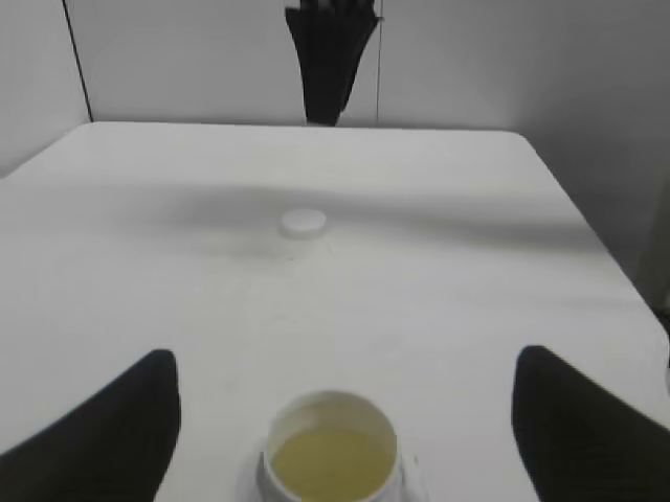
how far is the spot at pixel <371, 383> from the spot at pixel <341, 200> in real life I'd say 0.225 m.
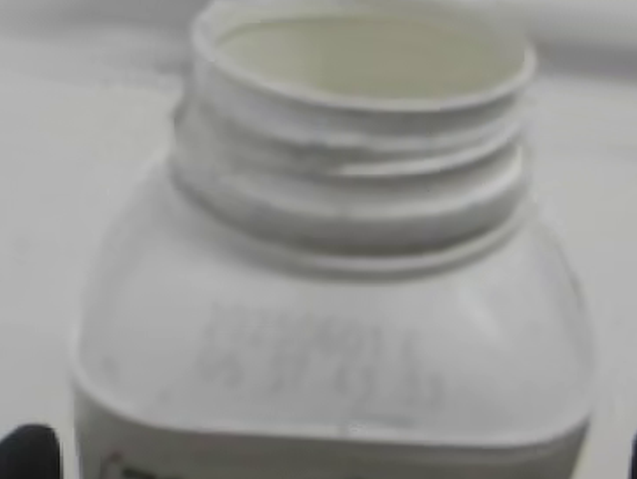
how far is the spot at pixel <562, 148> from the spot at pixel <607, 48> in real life I'd say 0.114 m.
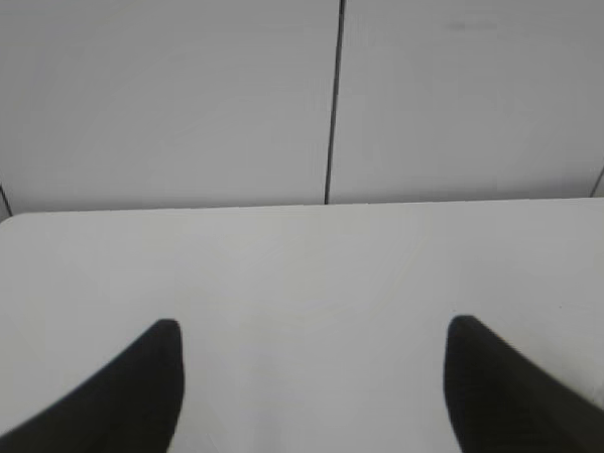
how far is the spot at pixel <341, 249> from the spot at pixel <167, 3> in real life I'd say 0.322 m.
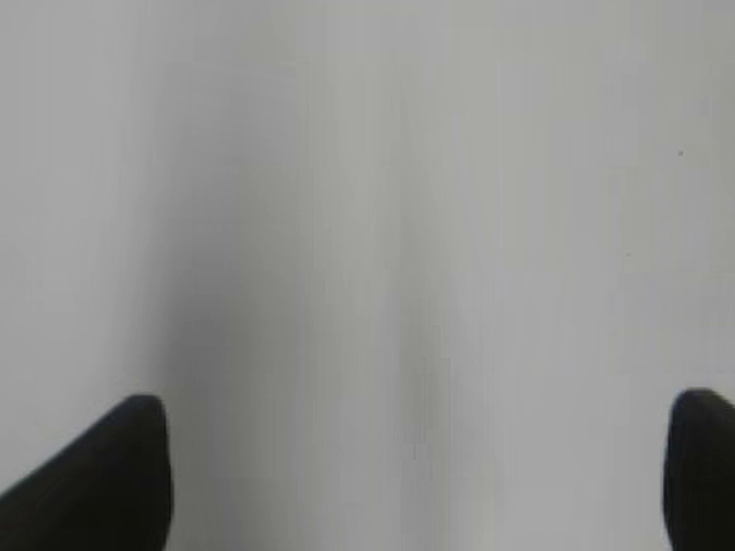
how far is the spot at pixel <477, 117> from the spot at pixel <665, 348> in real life I'd say 0.143 m.
